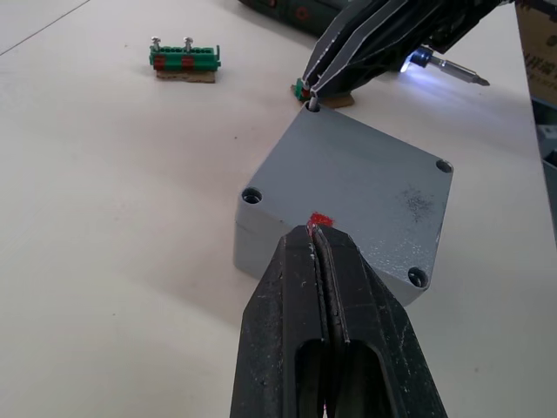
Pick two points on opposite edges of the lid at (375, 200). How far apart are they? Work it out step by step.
Physical span ≈ 7.4 cm
Edge pixels: (273, 149), (438, 232)
Apparent span = √((438 − 273)² + (232 − 149)²) = 185 px
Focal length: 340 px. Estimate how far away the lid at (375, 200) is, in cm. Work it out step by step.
Distance from the camera = focal length × physical span ÷ apparent span = 340 × 7.4 ÷ 185 = 13.6 cm
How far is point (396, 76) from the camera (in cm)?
29.9
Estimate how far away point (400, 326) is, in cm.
6.1
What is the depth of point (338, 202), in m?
0.133
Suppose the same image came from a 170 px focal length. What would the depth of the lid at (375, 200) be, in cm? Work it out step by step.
Distance from the camera = focal length × physical span ÷ apparent span = 170 × 7.4 ÷ 185 = 6.8 cm
